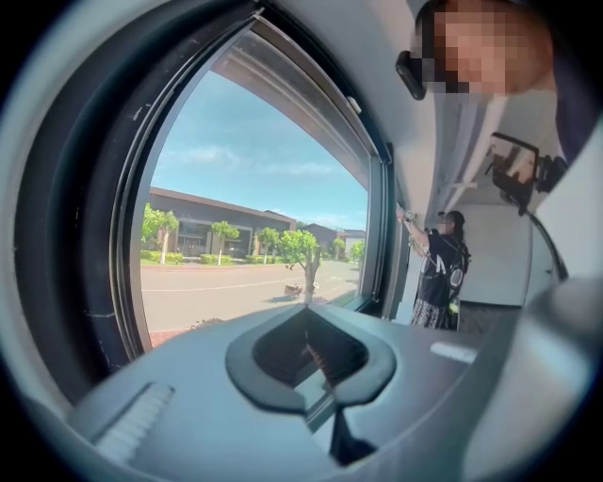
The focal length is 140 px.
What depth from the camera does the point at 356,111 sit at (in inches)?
14.42

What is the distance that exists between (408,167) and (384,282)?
29.51 inches

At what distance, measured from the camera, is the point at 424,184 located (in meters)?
0.893

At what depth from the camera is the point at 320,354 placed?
8.8 cm

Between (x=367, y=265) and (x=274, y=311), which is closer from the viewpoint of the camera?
(x=274, y=311)

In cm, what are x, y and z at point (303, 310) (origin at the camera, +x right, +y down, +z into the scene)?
(0.2, 4.9, 9.4)

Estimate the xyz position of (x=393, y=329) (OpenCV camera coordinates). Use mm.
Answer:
(51, 50, 64)

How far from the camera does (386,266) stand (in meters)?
0.595

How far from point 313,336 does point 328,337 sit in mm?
18

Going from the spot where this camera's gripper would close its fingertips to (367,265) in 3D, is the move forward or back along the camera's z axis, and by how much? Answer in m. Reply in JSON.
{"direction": "forward", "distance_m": 0.509}

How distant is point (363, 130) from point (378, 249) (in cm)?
49.6

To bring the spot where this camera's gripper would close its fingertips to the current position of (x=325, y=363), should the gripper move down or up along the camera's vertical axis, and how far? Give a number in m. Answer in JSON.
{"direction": "down", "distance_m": 0.038}

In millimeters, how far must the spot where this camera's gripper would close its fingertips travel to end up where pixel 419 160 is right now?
1018

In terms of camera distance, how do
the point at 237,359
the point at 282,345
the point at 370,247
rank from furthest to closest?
the point at 370,247 → the point at 282,345 → the point at 237,359

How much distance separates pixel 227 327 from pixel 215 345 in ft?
0.050

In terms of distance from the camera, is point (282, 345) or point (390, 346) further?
point (282, 345)

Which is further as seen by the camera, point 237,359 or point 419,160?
point 419,160

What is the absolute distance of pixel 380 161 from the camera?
0.604m

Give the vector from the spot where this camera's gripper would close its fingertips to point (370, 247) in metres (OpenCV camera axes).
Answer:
(0.308, -0.018, 0.508)

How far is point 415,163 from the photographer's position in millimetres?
683

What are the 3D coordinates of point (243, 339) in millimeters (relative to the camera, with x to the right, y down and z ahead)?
(-28, 49, 59)

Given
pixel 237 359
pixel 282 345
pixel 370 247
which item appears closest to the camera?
pixel 237 359

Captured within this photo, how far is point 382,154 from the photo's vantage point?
1.892 feet

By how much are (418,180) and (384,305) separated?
3.062ft

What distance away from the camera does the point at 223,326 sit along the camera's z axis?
6.7cm

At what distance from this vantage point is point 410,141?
1.752ft

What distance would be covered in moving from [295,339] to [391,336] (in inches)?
2.41
